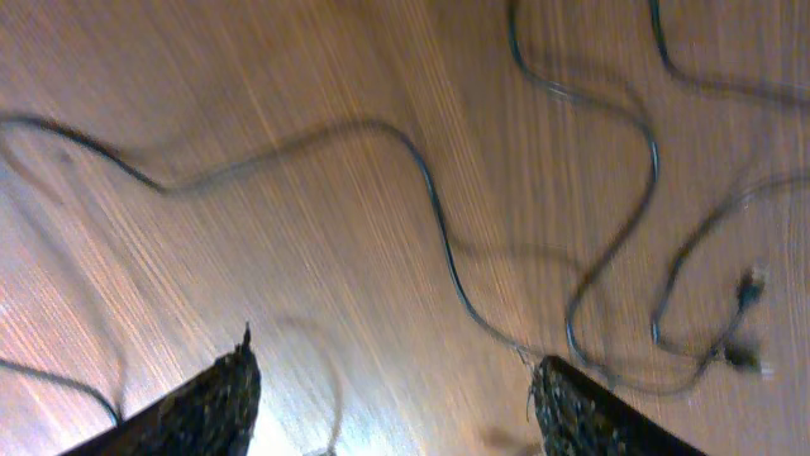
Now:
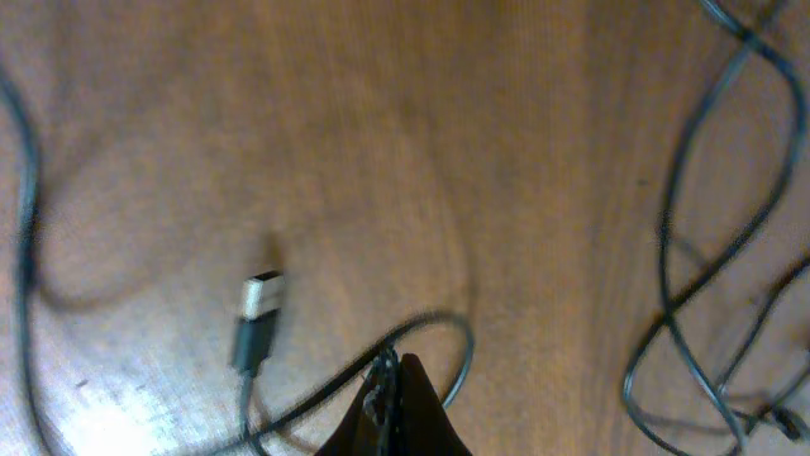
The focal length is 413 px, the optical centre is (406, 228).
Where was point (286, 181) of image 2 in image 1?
[293, 228]
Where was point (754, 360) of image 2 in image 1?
[682, 302]
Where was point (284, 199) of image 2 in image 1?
[294, 238]
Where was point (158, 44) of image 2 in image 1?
[217, 172]
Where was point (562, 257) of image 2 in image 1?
[482, 246]
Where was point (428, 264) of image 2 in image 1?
[388, 263]
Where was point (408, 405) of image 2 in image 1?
on the gripper
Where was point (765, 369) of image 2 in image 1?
[695, 309]
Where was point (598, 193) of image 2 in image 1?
[495, 200]
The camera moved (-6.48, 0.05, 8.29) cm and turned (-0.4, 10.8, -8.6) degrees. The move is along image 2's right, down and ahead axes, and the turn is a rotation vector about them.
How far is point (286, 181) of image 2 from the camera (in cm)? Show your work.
Same point in image 1: (293, 228)
Lens distortion: small
With the camera's turn undone = (293, 228) rotated by (0.4, -10.8, 8.6) degrees = (206, 201)
Shift in x = 206 - 286 = -80 px
Pixels from centre = 206 - 406 = -200 px
Depth = (focal length · move right - pixels from centre · move ahead) / shift = (413 · (-6.48) - (-200) · 8.29) / (-80) = (-2676.24 - (-1658)) / (-80) = -1018.24 / (-80) = 12.7 cm
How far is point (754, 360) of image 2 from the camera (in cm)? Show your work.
Same point in image 1: (682, 302)
Lens distortion: small
With the camera's turn undone = (682, 302) rotated by (0.4, -10.8, 8.6) degrees = (569, 323)
Shift in x = 569 - 754 = -185 px
Pixels from centre = 569 - 406 = 163 px
Depth = (focal length · move right - pixels from centre · move ahead) / shift = (413 · (-6.48) - 163 · 8.29) / (-185) = (-2676.24 - 1351.27) / (-185) = -4027.51 / (-185) = 21.8 cm
